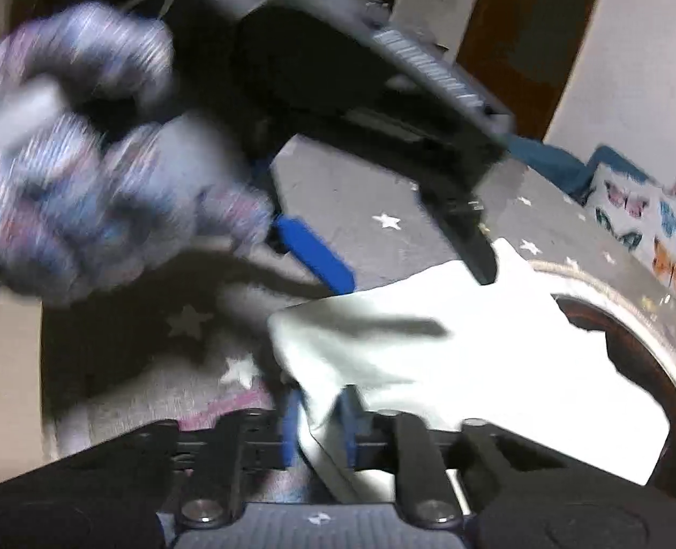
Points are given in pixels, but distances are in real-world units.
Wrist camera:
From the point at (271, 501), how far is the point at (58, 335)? 13.2 cm
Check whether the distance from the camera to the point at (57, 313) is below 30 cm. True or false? True
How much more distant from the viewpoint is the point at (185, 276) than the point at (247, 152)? 9.1 cm
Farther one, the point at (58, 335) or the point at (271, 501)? The point at (58, 335)
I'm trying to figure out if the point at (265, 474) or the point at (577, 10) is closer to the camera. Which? The point at (265, 474)
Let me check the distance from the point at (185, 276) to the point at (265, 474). 12.5 cm
